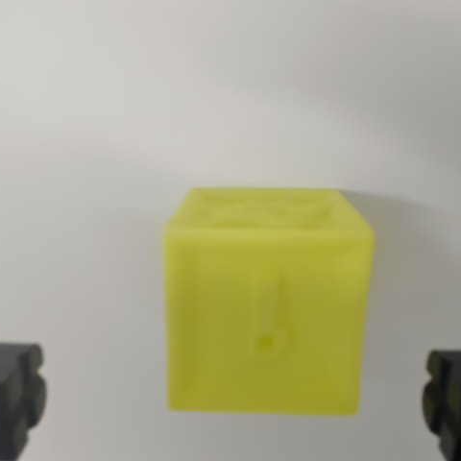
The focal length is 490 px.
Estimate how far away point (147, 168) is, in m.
0.171
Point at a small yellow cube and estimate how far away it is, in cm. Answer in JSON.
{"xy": [268, 264], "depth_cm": 12.9}
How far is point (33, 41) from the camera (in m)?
0.160
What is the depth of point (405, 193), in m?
0.173
